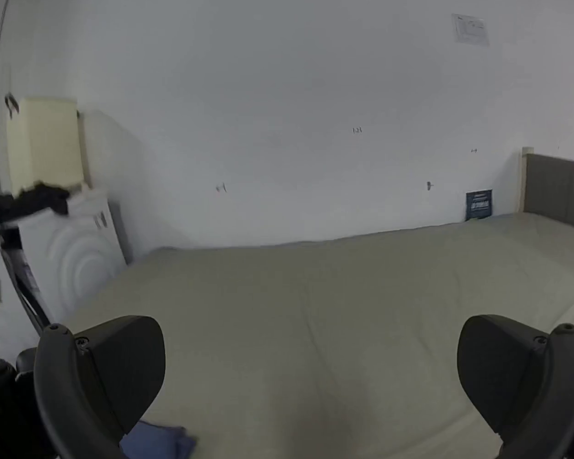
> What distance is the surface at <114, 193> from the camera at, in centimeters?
Somewhere near 130.6 centimeters.
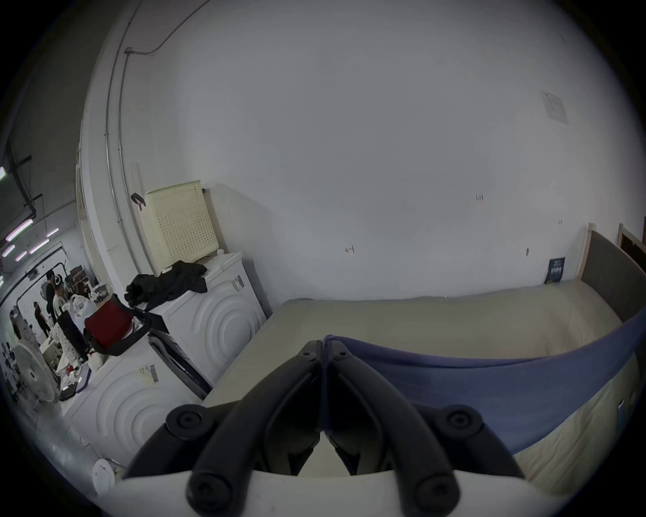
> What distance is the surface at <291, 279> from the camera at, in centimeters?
Somewhere near 112.8 centimeters.
